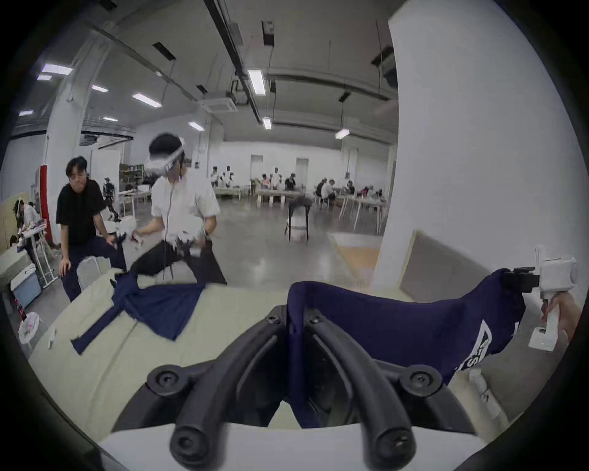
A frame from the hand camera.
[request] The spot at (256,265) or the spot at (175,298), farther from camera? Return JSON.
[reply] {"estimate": "spot at (256,265)"}
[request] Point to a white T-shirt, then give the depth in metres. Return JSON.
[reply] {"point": [182, 204], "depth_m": 0.87}
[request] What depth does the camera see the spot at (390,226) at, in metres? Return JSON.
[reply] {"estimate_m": 1.29}
